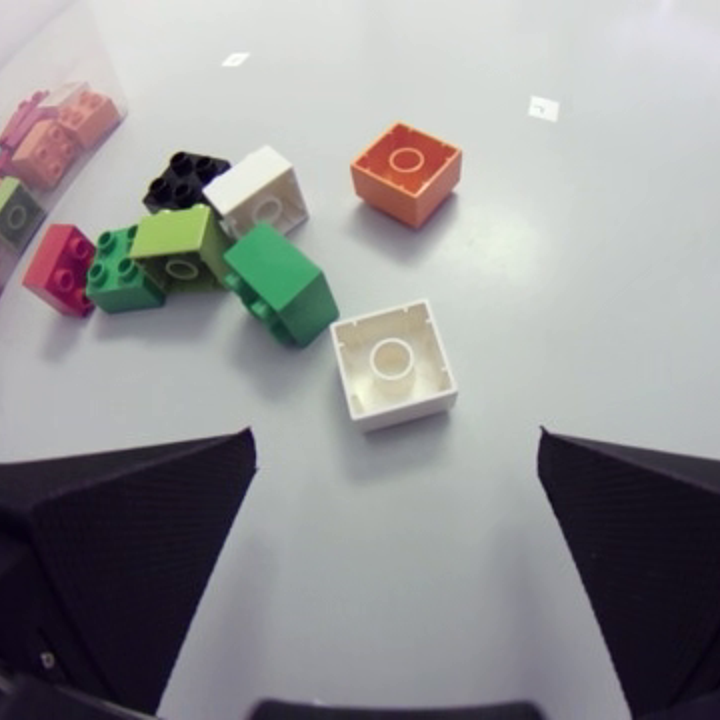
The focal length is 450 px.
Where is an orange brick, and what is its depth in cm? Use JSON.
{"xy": [405, 171], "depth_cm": 16.4}
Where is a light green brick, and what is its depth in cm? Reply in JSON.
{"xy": [155, 261], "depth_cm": 15.8}
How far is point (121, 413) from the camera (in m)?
0.155
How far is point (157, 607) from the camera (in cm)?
5.8
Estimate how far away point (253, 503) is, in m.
0.140
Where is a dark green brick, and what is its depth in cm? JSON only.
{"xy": [281, 285], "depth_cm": 13.6}
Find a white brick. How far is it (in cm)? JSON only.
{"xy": [389, 365], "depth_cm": 14.3}
